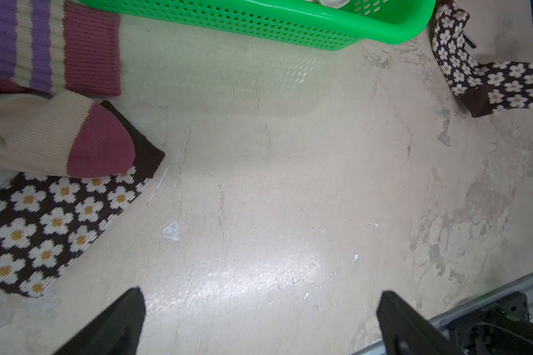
What's the distance from the claw tips to the purple-striped socks at column 5, row 35 in millimeters?
Something like 261 millimetres.
